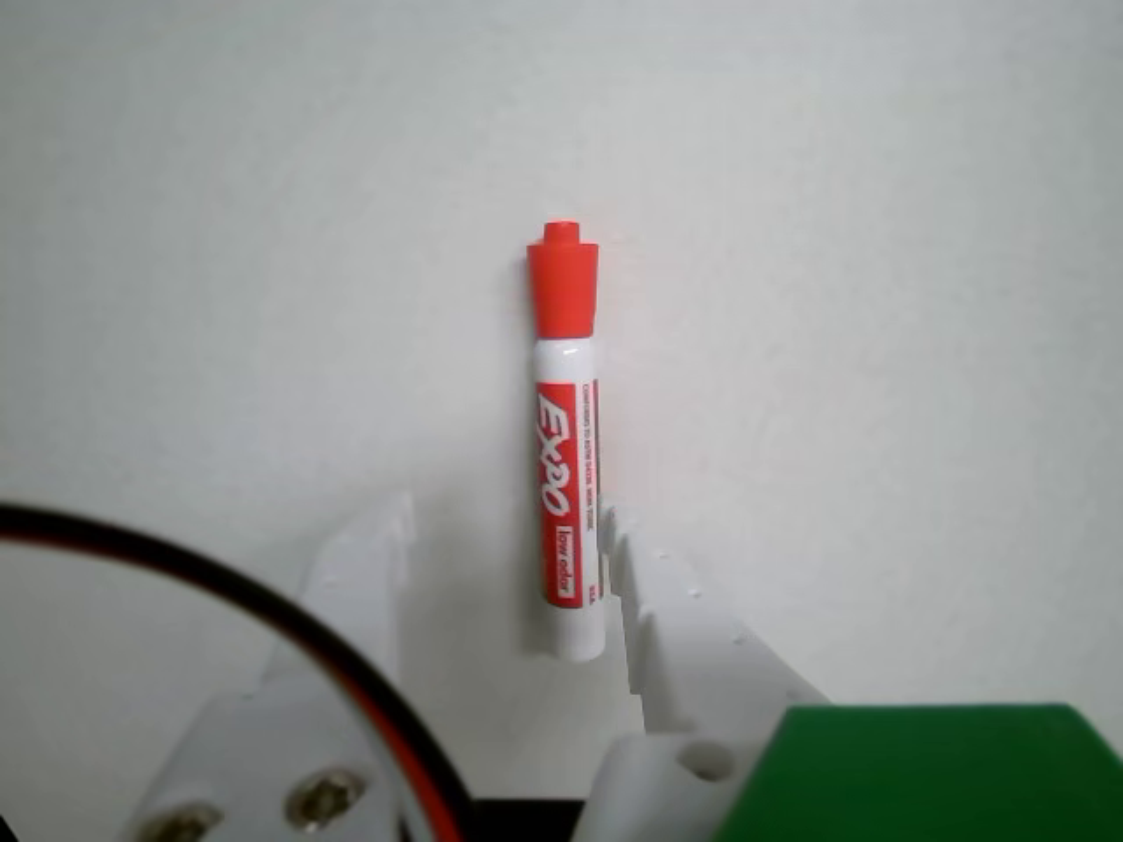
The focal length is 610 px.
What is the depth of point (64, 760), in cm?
20.4
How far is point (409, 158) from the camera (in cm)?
15.1
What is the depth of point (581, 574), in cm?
15.7
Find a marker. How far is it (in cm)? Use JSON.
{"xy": [564, 262], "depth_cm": 13.8}
